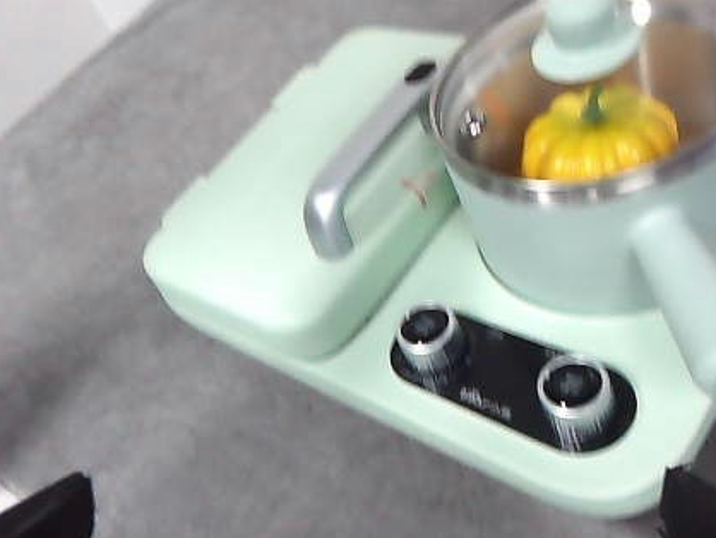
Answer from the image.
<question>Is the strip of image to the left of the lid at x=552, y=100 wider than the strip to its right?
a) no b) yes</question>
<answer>b</answer>
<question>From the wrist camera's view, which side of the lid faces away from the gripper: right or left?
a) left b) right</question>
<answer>b</answer>
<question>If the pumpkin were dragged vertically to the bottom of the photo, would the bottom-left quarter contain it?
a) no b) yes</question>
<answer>a</answer>
